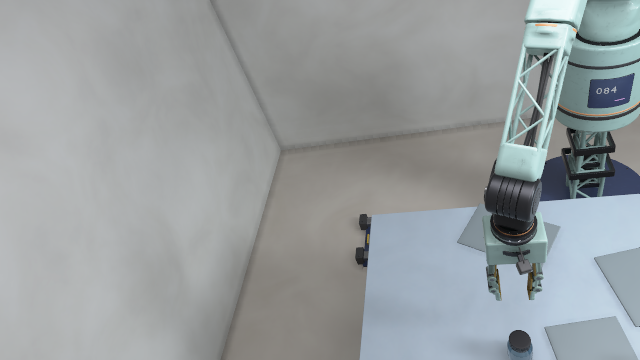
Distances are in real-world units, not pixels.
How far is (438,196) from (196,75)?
1449 mm

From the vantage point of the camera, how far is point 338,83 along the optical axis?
2849 millimetres

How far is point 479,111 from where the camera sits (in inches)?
112.29

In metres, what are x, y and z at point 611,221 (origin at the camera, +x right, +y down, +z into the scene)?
(0.883, 0.126, 1.420)

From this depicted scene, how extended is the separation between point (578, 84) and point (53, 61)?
173.3cm

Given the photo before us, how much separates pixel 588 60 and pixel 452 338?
96.1 centimetres

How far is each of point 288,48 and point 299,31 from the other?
0.434 ft

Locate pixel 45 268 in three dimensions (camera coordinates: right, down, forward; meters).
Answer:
(-0.838, 0.270, 1.432)

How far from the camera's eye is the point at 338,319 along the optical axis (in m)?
2.273

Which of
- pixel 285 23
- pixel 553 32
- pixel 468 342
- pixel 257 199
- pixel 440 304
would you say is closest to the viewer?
pixel 553 32

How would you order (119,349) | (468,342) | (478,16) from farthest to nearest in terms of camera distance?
1. (478,16)
2. (119,349)
3. (468,342)

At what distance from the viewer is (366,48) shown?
2650 mm

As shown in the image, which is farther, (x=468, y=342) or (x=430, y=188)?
(x=430, y=188)

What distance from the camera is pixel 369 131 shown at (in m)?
3.090

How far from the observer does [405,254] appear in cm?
155.4

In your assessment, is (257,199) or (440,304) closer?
(440,304)

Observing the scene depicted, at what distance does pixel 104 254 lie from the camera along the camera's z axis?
1.663 metres

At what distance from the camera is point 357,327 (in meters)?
2.215

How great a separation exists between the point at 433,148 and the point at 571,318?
1.732 meters

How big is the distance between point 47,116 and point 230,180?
3.856ft

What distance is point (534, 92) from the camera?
8.868 ft

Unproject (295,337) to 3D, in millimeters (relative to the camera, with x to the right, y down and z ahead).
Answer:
(-119, 763, 2274)

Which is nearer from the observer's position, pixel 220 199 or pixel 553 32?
pixel 553 32
